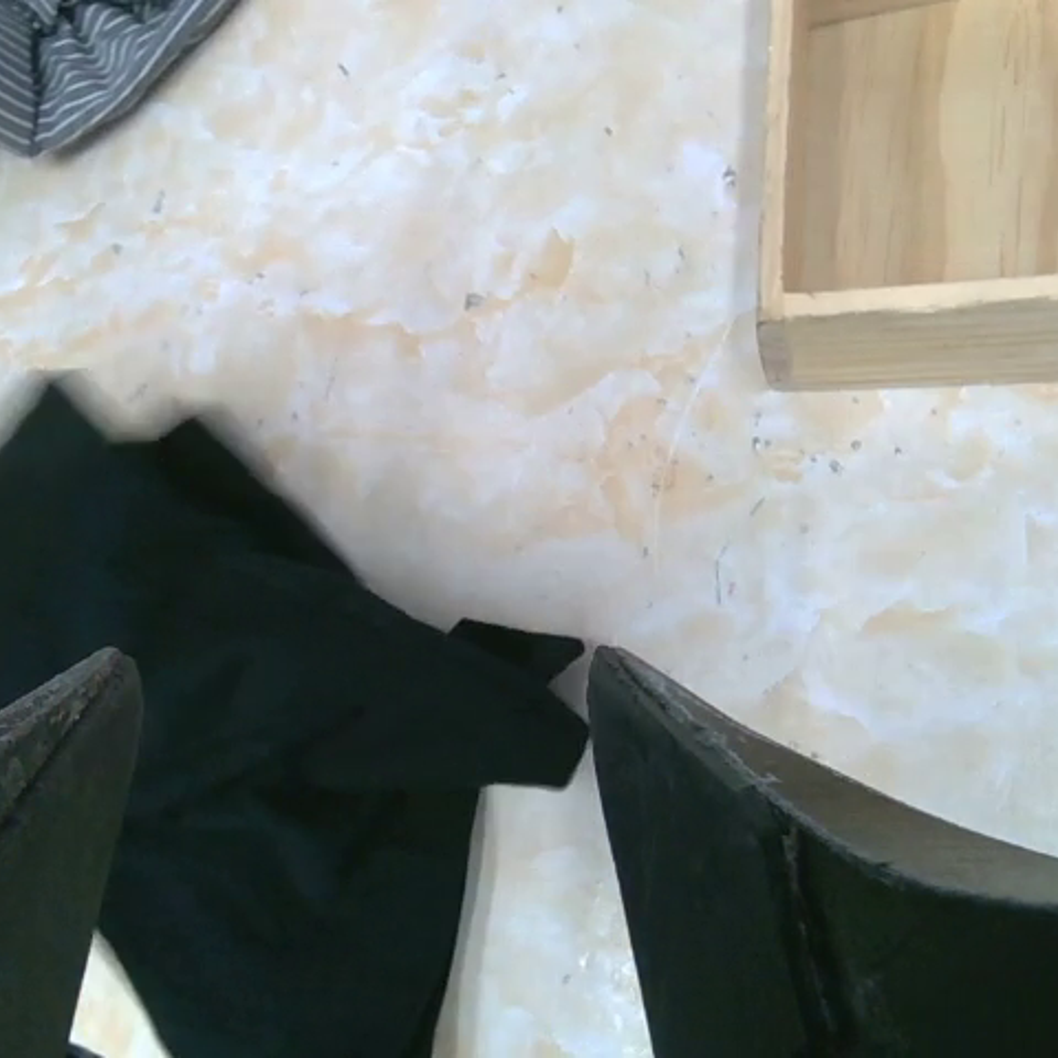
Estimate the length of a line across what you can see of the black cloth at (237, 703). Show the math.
Actual size: about 14.6 cm
Edge pixels: (103, 934), (329, 548)
Apparent size = sqrt((329 - 103)^2 + (934 - 548)^2) = 447 px
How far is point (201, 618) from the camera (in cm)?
30.6
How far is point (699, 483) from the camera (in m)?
0.267
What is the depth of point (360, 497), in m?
0.316
